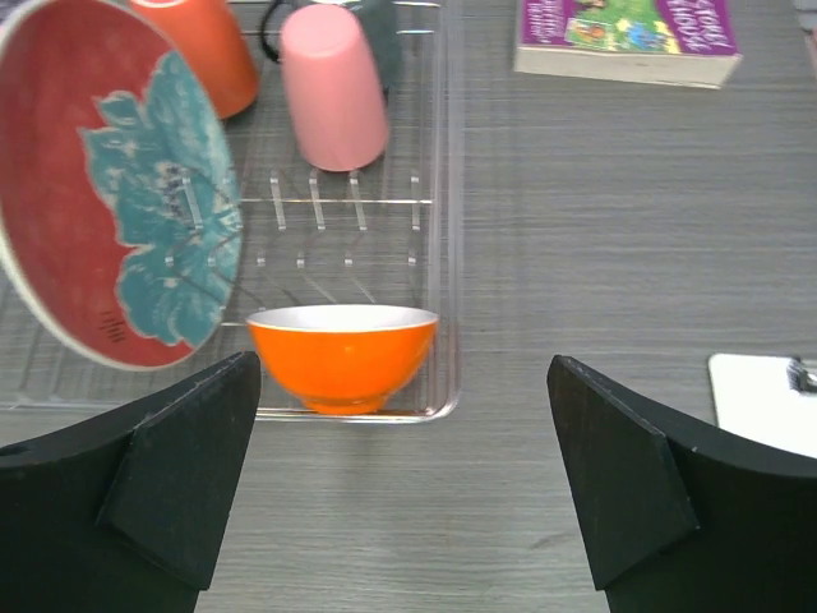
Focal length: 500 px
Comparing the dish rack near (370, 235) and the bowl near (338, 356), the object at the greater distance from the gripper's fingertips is the dish rack.
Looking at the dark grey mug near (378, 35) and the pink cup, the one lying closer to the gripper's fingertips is the pink cup.
